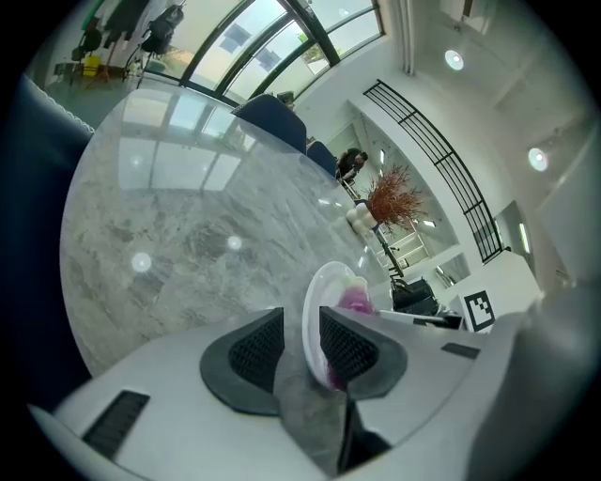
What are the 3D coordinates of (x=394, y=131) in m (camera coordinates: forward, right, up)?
(2.914, 2.521, 2.956)

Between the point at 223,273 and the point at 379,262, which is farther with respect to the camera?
the point at 379,262

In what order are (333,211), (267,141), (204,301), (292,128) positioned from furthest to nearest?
(292,128) > (333,211) > (267,141) > (204,301)

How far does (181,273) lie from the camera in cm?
7.4

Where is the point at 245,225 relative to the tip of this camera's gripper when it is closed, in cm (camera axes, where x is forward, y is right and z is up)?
(2.9, -6.6, 6.7)

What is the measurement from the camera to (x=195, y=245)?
9.1 cm

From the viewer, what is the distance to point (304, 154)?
2.022 feet

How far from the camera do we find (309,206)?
297 millimetres

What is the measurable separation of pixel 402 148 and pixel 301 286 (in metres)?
4.562

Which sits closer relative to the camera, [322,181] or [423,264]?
[322,181]

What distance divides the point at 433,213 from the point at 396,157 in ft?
6.740

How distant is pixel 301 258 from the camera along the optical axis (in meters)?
0.180

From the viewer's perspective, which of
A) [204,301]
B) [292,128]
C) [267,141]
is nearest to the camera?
[204,301]

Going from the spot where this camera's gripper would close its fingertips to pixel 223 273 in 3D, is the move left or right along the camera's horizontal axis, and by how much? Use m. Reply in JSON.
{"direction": "left", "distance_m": 0.067}

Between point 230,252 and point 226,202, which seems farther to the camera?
point 226,202

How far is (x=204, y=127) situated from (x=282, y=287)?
0.877 feet

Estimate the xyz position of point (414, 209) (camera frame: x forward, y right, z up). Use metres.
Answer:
(0.372, 0.350, 0.091)

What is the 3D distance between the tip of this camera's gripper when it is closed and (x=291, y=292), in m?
0.034

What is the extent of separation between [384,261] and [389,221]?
33.0 centimetres

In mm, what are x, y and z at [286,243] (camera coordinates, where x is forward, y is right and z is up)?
(173, -19, -6)

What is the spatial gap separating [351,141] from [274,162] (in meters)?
6.859

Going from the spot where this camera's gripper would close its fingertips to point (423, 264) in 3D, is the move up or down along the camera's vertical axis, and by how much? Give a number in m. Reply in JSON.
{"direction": "down", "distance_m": 0.644}

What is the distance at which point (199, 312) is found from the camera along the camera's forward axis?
2.80 inches

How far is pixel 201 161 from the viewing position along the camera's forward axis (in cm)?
13.3

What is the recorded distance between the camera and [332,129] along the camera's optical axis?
4.253 m

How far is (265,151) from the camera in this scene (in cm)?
28.5

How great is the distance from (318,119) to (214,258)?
16.946 ft
